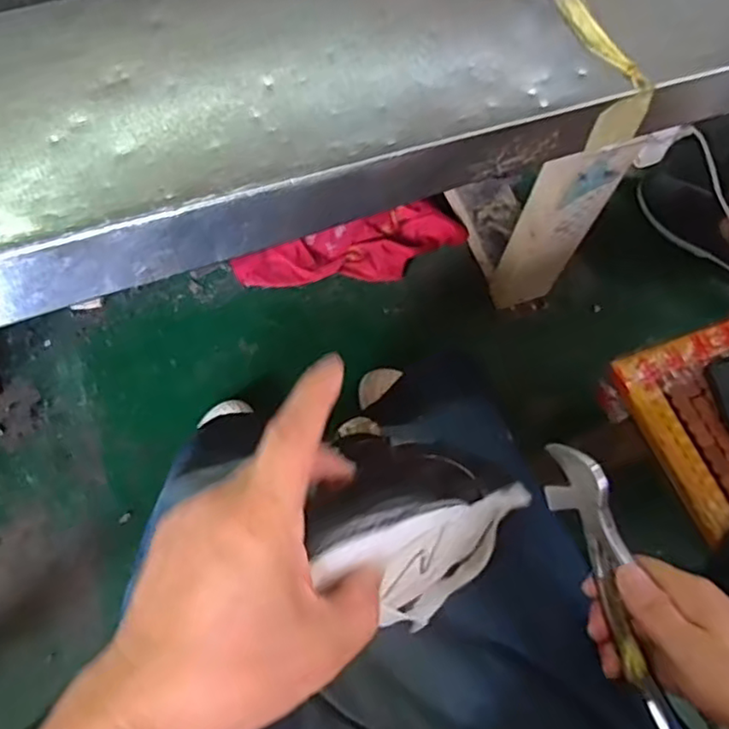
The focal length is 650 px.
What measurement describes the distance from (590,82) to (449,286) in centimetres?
72.3

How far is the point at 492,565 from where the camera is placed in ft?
1.616

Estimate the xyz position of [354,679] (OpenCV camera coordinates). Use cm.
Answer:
(-0.8, 23.2, 49.4)

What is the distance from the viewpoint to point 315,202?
465mm

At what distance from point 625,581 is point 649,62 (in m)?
0.404

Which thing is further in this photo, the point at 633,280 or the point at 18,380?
the point at 633,280

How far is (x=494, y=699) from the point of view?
46.7 cm

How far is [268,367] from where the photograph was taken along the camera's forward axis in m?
1.197

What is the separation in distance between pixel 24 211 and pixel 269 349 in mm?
777

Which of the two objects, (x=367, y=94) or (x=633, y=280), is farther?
(x=633, y=280)

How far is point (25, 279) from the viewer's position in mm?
427

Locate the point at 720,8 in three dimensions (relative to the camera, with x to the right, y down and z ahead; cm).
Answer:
(28.1, -28.3, 51.5)

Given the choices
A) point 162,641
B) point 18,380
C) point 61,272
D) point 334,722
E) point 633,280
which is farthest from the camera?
point 633,280

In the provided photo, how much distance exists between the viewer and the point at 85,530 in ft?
3.407

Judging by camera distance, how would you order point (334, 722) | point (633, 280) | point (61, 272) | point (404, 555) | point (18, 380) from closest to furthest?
point (404, 555), point (61, 272), point (334, 722), point (18, 380), point (633, 280)

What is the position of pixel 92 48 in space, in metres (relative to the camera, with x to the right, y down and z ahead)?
(-0.207, -0.241, 0.478)

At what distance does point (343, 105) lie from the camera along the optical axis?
18.47 inches

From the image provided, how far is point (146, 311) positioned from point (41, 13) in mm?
722

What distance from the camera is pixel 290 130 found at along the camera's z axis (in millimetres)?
463

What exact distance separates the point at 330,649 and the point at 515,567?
0.263 metres

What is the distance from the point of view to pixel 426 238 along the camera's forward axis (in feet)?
3.984

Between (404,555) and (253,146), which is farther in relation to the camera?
(253,146)

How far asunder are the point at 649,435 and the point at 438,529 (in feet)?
1.231
